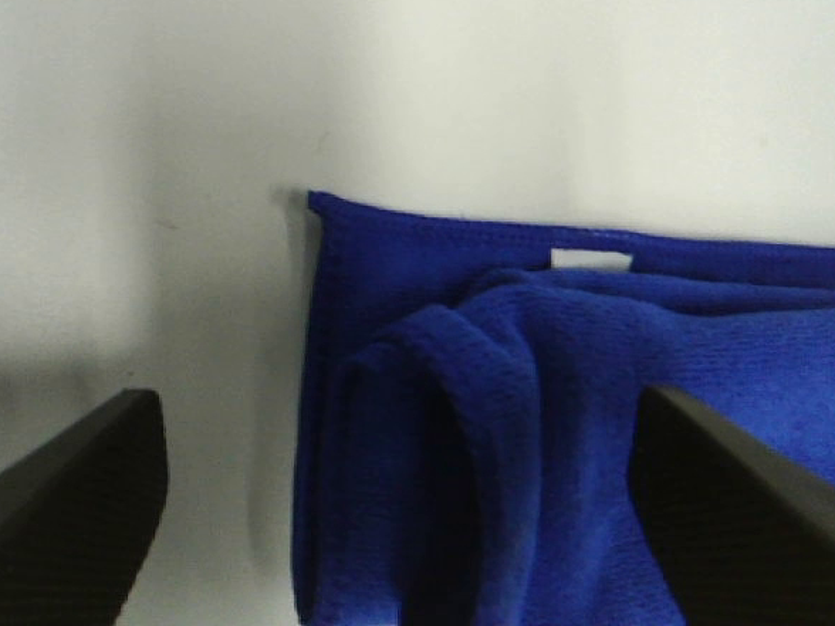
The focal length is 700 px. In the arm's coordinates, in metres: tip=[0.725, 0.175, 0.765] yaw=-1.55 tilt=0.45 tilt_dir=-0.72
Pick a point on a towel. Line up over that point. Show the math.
Towel: pixel (516, 415)
Going straight down, the gripper lands at: (371, 414)
Gap right in the image ≈ 0.023 m
Gap up in the image ≈ 0.003 m
Image right, in the arm's axes = (cos(yaw), sin(yaw)) = (cos(-1.55), sin(-1.55)) = (0.021, -1.000)
Image up, in the arm's axes = (-sin(yaw), cos(yaw)) = (1.000, 0.021)
Move = gap right × image right + gap up × image up = 0.023 × (0.021, -1.000) + 0.003 × (1.000, 0.021) = (0.003, -0.023) m
Target = tip + move = (0.725, 0.175) + (0.003, -0.023) = (0.728, 0.152) m
Distance to move = √(0.003² + (-0.023)²) = 0.023 m
Lined up before the move (within 0.02 m)? 0.023 ≥ 0.02, so no
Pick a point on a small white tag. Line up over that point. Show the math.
Small white tag: pixel (590, 259)
Going straight down, the gripper lands at: (371, 414)
Gap right in the image ≈ 0.065 m
Gap up in the image ≈ 0.030 m
Image right, in the arm's axes = (cos(yaw), sin(yaw)) = (cos(-1.55), sin(-1.55)) = (0.021, -1.000)
Image up, in the arm's axes = (-sin(yaw), cos(yaw)) = (1.000, 0.021)
Move = gap right × image right + gap up × image up = 0.065 × (0.021, -1.000) + 0.030 × (1.000, 0.021) = (0.031, -0.064) m
Target = tip + move = (0.725, 0.175) + (0.031, -0.064) = (0.756, 0.111) m
Distance to move = √(0.031² + (-0.064)²) = 0.071 m
Lined up before the move (within 0.02 m)? 0.071 ≥ 0.02, so no
